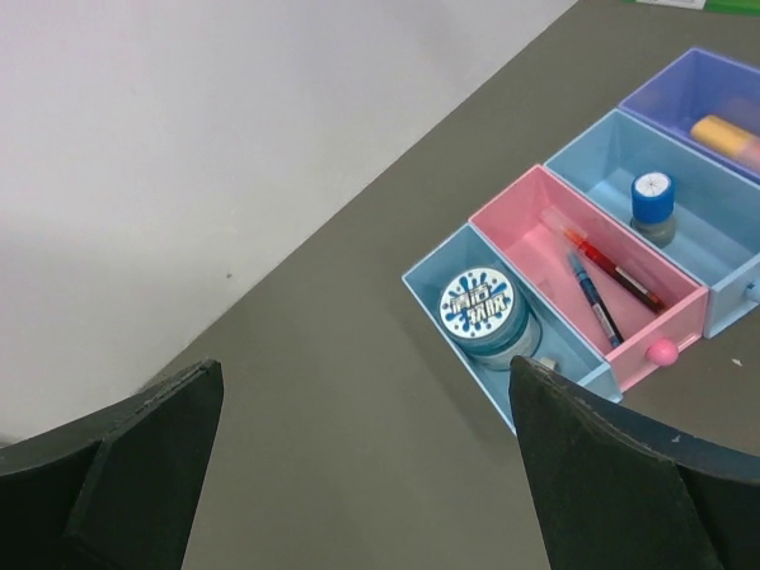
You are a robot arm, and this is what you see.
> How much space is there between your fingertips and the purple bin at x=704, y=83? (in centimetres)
42 centimetres
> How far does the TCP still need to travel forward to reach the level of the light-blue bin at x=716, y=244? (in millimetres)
201 millimetres
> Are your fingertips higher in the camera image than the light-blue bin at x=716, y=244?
No
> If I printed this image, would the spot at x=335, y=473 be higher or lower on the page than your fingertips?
Lower
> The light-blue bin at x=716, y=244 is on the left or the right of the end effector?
Right
